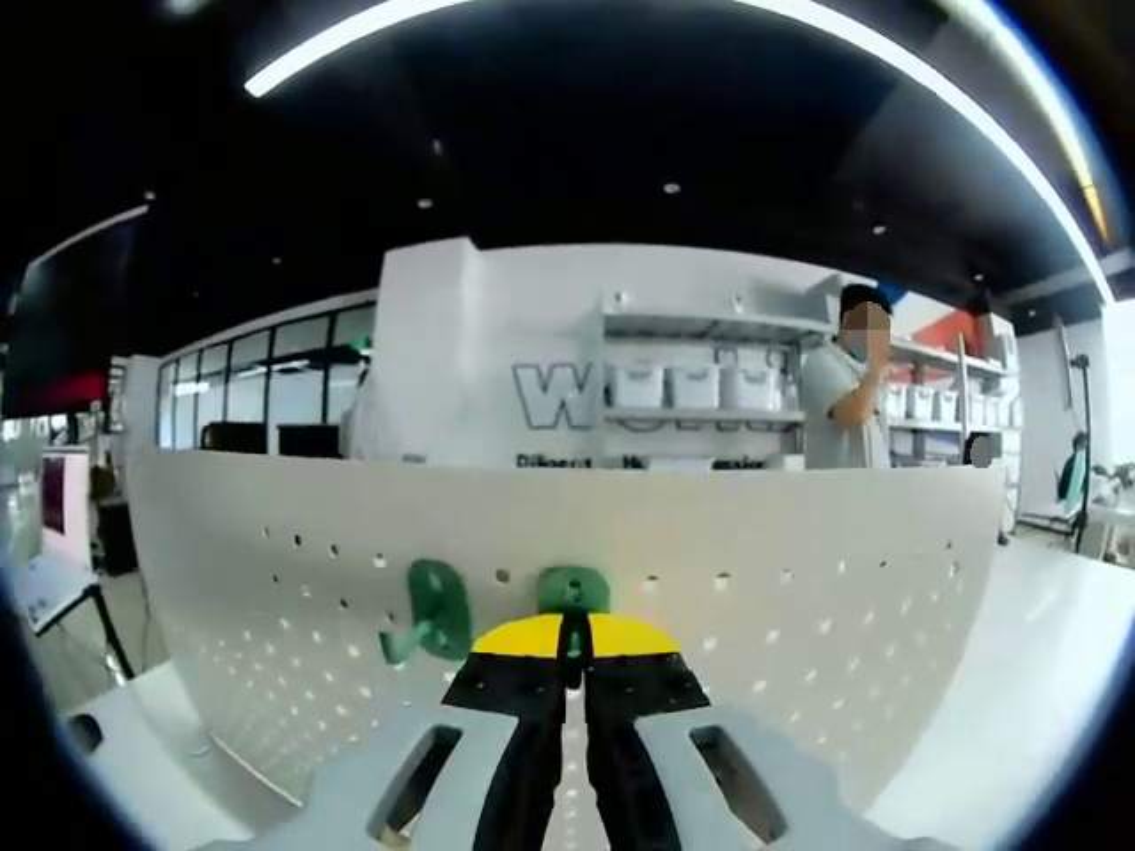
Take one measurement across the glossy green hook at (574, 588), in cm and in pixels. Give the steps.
Actual span ≈ 2.5 cm
Edges: (534, 588), (609, 588)
Apparent span = 609 - 534 = 75 px
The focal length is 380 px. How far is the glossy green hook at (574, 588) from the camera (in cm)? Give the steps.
Depth = focal length × actual span / apparent span = 380 × 2.5 / 75 = 12.7 cm
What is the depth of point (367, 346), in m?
3.250
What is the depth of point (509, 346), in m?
2.633
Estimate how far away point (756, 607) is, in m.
0.116
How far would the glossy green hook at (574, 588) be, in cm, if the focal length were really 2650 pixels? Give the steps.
Depth = focal length × actual span / apparent span = 2650 × 2.5 / 75 = 88.3 cm
